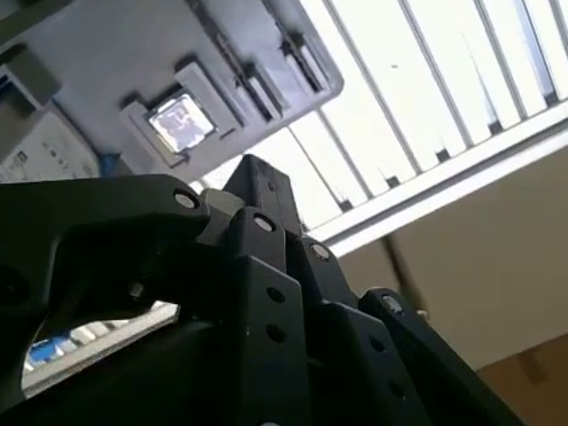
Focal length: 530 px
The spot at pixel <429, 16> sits 13.4 inches from the camera.
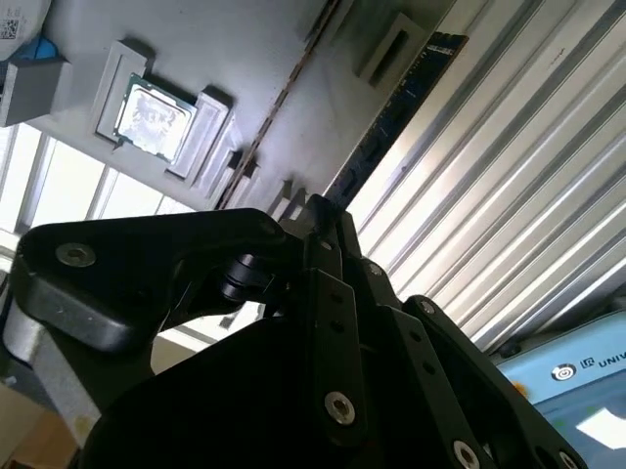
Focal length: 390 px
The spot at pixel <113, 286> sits 2.7 inches from the camera.
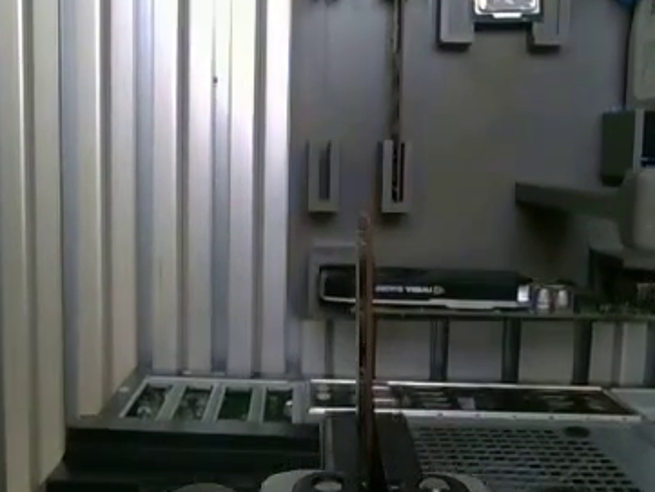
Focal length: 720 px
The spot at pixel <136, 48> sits 14.3 inches from the camera.
